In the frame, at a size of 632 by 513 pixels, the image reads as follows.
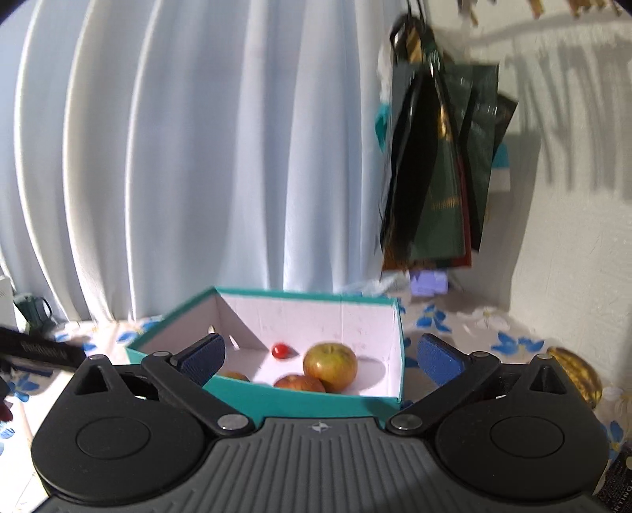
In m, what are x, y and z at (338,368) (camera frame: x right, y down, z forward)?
(0.022, 0.126, 0.345)

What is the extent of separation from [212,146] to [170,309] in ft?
1.179

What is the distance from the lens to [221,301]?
0.456m

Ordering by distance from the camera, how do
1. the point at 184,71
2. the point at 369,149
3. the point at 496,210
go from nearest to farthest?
the point at 184,71, the point at 496,210, the point at 369,149

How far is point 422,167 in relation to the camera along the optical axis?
0.419 m

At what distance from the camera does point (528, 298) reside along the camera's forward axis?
0.479m

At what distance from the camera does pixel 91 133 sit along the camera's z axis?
16.28 inches

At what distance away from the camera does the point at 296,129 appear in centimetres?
57.0

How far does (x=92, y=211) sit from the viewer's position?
18.16 inches

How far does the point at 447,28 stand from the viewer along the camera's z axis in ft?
1.382

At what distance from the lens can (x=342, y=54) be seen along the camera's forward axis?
0.527 metres

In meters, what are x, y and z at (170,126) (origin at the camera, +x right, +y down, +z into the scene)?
(-0.292, -0.273, 0.478)

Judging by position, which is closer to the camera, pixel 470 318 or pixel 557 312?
pixel 557 312

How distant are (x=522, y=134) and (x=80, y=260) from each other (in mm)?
934

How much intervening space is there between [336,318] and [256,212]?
0.987 feet

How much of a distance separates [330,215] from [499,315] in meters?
0.423

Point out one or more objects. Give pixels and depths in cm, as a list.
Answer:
- teal box [300,399]: 21.9 cm
- small red cherry tomato [279,350]: 43.7 cm

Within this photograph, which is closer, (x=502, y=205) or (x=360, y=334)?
(x=360, y=334)
